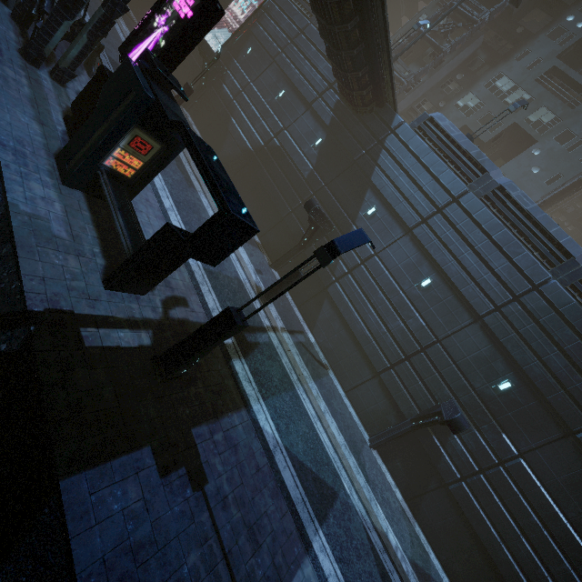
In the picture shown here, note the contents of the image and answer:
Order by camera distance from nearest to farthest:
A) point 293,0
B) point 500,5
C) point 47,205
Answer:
point 47,205
point 293,0
point 500,5

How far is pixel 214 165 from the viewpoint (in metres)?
6.78

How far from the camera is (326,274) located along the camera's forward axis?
1850 centimetres

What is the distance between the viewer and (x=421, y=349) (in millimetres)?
15875

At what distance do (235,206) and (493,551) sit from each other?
18.6 meters

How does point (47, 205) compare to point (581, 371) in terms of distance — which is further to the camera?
point (581, 371)

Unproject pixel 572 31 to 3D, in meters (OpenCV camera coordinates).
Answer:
(26.37, -24.33, 27.27)

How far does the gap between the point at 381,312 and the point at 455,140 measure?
10892 millimetres

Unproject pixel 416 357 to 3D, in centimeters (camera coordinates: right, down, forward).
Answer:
(676, 361, 1573)

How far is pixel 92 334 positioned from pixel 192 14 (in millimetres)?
8846

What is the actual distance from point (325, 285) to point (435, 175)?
8.94 metres

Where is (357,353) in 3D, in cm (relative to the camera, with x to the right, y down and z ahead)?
(395, 369, 1722)

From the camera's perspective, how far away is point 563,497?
12.8 metres

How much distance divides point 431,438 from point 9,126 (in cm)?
2006

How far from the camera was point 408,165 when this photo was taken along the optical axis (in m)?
17.4

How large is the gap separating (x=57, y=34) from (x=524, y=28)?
133 ft

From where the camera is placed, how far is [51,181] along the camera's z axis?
7602mm

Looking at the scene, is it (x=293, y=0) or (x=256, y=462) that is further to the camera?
(x=293, y=0)

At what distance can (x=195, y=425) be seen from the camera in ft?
22.7

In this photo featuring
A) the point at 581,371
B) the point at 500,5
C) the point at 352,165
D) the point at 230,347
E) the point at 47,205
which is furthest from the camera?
the point at 500,5

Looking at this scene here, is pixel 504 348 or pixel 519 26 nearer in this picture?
pixel 504 348

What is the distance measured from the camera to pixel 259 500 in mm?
7172

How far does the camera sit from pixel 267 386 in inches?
414
